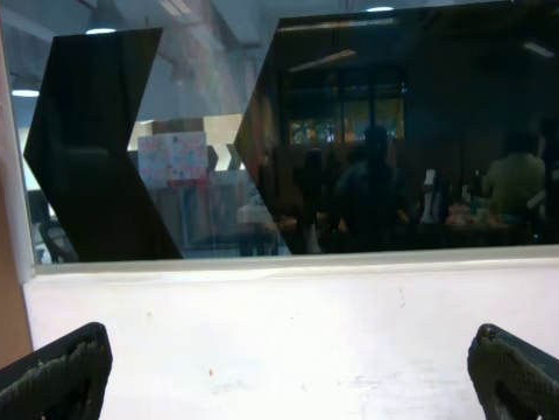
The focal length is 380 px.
(1) Quick one: depth of the surface at (203,141) (cm)?
Solution: ~70.4 cm.
(2) What is the depth value of the surface at (455,36) (cm)?
Solution: ~63.3 cm.
(3) I'd like to know the distance between the surface at (424,394) and the surface at (129,330). Answer in cm.
Solution: ~56.0 cm.
(4) Depth reading at the surface at (192,385) (cm)?
Solution: ~72.1 cm.
(5) Report the depth value at the surface at (427,284). Answer in cm.
Solution: ~65.6 cm.
(6) please estimate depth for the surface at (299,291)
Answer in cm.
Solution: ~67.8 cm.
(7) depth of the surface at (424,394)
Answer in cm.
Solution: ~68.5 cm.
